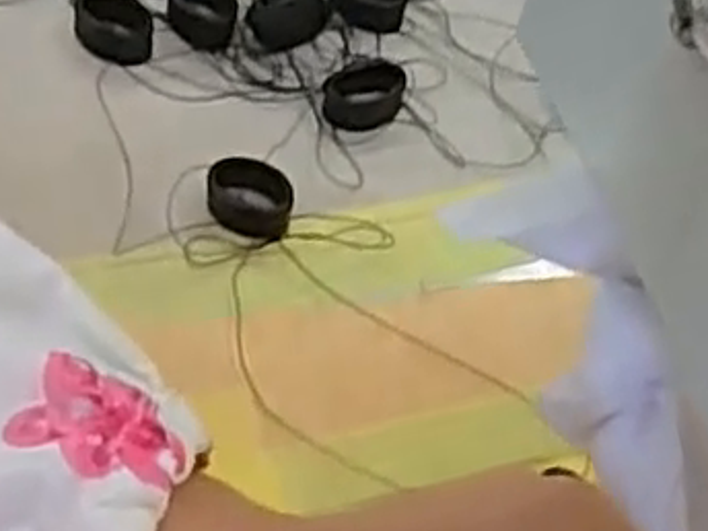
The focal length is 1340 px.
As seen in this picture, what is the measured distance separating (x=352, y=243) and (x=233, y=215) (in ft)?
0.09

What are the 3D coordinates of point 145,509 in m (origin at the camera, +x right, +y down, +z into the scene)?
(-0.032, 0.037, 0.206)

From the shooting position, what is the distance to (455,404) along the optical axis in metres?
0.29

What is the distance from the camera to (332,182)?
31.4 centimetres

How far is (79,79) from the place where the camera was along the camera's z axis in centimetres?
32.3

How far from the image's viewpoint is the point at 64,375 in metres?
0.21

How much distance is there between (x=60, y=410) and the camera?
212 millimetres

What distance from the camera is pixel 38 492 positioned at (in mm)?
198

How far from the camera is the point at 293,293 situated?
29.9cm

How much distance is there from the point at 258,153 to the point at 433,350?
0.06m

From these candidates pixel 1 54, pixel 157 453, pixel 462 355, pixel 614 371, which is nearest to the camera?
pixel 614 371

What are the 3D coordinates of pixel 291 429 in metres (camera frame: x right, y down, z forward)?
(-0.013, 0.034, 0.278)

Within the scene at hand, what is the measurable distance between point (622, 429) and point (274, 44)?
172 millimetres

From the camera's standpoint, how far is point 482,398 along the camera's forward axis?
0.946ft

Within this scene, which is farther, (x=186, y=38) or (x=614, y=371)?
(x=186, y=38)

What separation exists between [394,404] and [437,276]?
0.113ft

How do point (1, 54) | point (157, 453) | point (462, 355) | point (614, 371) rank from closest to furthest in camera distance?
point (614, 371), point (157, 453), point (462, 355), point (1, 54)

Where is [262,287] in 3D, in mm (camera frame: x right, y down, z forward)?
(-20, 5, 299)

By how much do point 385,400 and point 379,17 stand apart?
11.2cm

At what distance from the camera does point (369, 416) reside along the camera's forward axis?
11.16 inches

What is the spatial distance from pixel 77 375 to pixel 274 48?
0.14 meters

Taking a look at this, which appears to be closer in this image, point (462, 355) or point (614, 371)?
point (614, 371)

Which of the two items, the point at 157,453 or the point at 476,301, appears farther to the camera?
the point at 476,301
